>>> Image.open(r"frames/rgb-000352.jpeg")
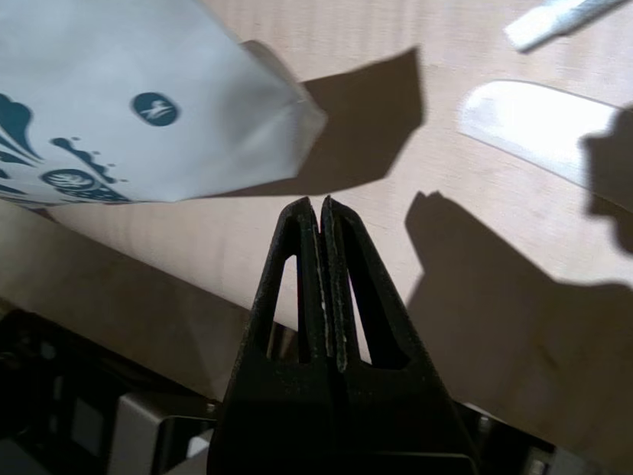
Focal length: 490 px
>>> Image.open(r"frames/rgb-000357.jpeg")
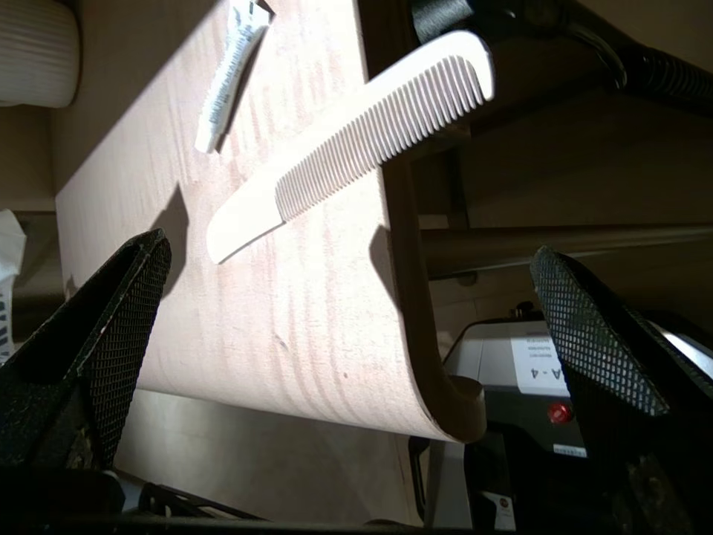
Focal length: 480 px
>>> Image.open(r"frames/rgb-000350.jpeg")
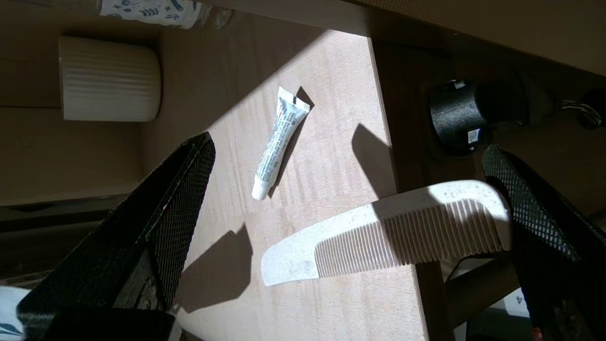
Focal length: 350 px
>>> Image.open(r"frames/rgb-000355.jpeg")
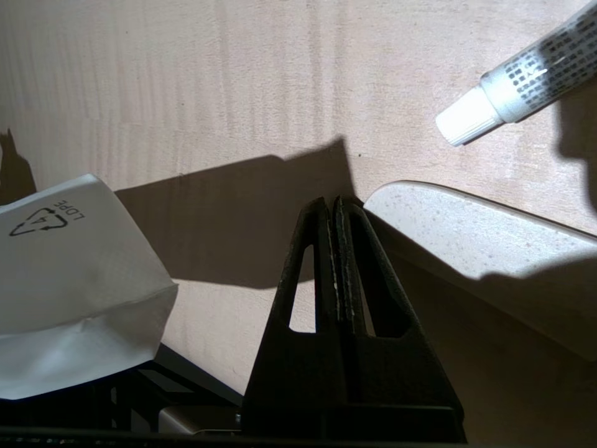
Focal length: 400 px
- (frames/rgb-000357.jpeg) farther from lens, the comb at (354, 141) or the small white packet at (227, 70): the small white packet
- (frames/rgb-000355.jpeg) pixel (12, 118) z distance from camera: 28 cm
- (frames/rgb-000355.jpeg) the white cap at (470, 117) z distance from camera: 9 cm
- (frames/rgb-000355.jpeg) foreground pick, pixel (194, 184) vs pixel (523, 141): pixel (523, 141)
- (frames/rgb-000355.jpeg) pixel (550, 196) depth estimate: 9 cm
